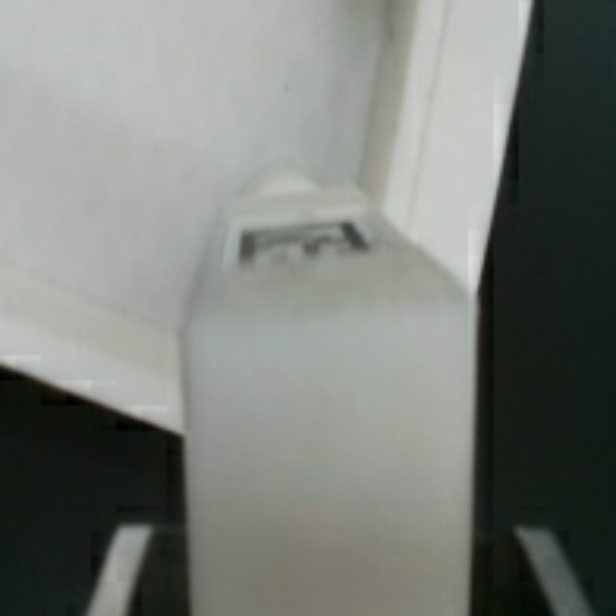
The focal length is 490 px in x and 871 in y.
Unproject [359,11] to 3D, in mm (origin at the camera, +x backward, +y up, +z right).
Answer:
(-142, 48, 15)

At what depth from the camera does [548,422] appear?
16.8 centimetres

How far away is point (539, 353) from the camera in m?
0.17

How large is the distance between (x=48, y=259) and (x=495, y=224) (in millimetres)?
132

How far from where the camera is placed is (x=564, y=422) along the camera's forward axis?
16.9 cm

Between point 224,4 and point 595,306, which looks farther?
point 595,306

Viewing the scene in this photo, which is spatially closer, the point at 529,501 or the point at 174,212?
the point at 174,212

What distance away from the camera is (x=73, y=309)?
131 mm

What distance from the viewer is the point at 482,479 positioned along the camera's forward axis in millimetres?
167

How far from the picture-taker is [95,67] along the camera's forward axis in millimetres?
133

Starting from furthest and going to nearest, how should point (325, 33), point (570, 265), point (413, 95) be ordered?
point (570, 265) > point (325, 33) > point (413, 95)

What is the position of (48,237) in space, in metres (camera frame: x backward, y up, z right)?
(-0.136, 0.011, -0.072)

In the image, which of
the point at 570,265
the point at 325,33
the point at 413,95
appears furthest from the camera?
the point at 570,265

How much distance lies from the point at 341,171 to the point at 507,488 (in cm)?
8.3

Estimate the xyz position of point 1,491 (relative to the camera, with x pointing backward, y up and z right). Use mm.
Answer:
(-143, -30, -89)

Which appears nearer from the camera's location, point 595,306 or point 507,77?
point 507,77

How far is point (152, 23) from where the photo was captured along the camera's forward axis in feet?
0.44

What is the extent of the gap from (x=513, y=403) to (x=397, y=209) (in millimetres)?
69

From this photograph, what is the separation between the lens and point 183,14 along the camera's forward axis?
13.5 cm

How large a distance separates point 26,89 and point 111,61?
22 millimetres

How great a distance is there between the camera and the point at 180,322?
144mm

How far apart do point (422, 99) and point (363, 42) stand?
0.03m

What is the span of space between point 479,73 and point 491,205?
1.9cm
